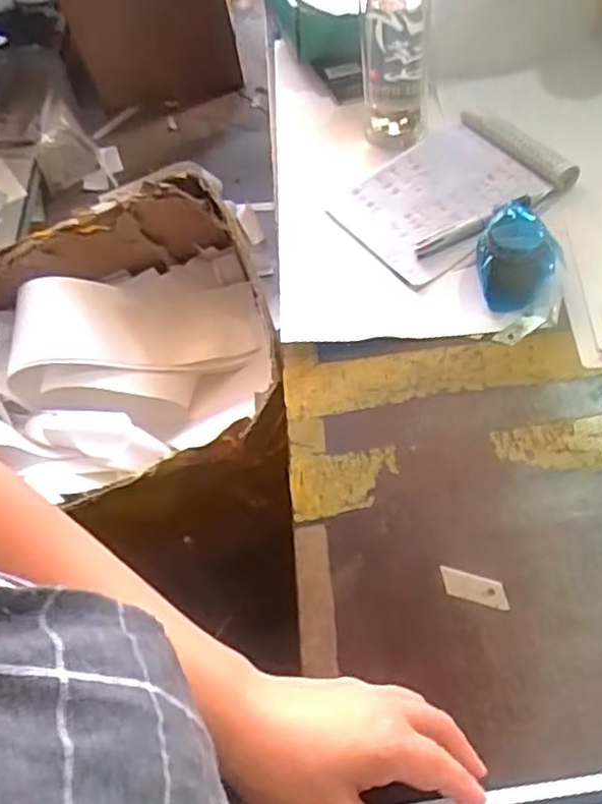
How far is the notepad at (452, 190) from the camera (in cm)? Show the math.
Endpoints: (367, 251), (536, 140)
Real size ≈ 20.2 cm
Apparent size = √((536 − 367)² + (251 − 140)²) = 202 px
Focal length ≈ 680 px
Distance = focal length × real size / apparent size = 680 × 20.2 / 202 = 68.0 cm
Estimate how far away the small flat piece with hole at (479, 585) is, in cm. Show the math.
Endpoints: (441, 579), (507, 598)
Real size ≈ 4.8 cm
Apparent size = √((507 − 441)² + (598 − 579)²) = 69 px
Distance = focal length × real size / apparent size = 680 × 4.8 / 69 = 47.3 cm
